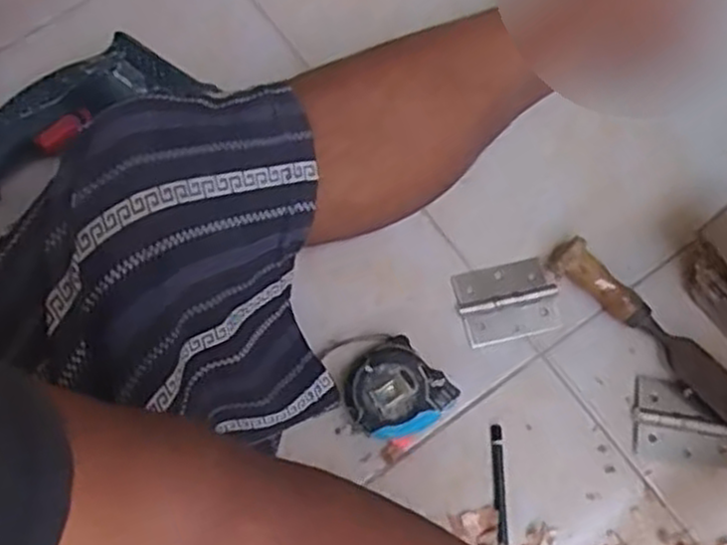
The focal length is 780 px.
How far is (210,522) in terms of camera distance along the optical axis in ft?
0.945

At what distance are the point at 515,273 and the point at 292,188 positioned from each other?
0.745ft

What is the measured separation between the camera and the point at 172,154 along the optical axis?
46.3 cm

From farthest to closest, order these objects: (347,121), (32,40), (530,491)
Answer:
(32,40) → (530,491) → (347,121)

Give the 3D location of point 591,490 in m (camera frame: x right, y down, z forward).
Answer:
(0.168, 0.162, 0.586)

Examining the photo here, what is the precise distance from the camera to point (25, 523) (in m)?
0.240

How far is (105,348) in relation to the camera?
1.418 feet

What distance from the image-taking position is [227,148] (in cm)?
48.0

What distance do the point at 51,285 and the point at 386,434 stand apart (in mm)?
263

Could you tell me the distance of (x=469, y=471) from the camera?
1.931ft

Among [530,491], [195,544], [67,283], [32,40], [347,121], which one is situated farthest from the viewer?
[32,40]

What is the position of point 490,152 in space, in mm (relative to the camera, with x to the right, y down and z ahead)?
(105, -99, 651)

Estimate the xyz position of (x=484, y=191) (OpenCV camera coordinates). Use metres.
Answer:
(0.101, -0.068, 0.654)

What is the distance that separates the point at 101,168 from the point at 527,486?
379 millimetres

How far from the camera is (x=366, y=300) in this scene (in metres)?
0.629

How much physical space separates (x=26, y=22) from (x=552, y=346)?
1.799 feet

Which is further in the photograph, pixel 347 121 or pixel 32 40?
pixel 32 40

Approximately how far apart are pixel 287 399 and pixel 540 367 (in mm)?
201

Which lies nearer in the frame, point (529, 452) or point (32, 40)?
point (529, 452)

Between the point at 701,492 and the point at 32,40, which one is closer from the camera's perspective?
the point at 701,492

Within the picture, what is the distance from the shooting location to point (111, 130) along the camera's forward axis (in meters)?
0.463

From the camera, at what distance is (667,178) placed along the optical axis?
666 mm

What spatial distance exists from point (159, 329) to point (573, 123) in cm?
39.5
